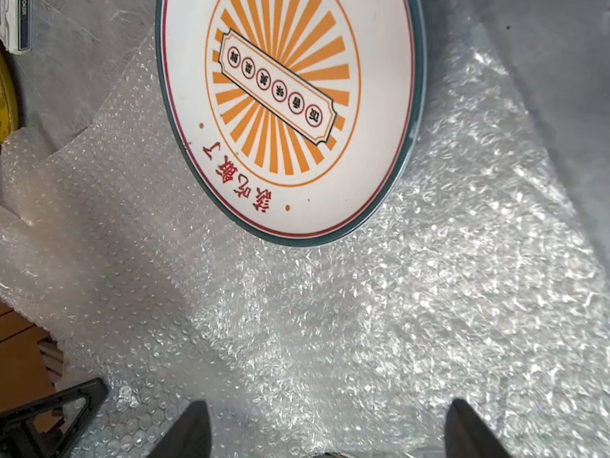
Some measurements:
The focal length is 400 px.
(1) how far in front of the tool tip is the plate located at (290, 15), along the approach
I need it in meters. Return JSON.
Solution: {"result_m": 0.166}
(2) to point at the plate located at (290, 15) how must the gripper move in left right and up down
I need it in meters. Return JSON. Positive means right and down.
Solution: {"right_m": -0.022, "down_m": -0.073}
